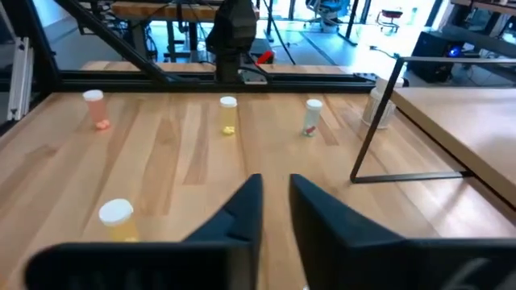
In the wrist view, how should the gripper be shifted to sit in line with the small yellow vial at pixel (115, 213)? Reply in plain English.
The lateral and vertical move bringing the gripper in line with the small yellow vial at pixel (115, 213) is 13.5 cm left and 8.3 cm down.
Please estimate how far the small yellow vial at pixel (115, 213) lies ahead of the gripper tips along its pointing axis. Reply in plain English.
The along-axis distance from the fingertips to the small yellow vial at pixel (115, 213) works out to 9.8 cm.
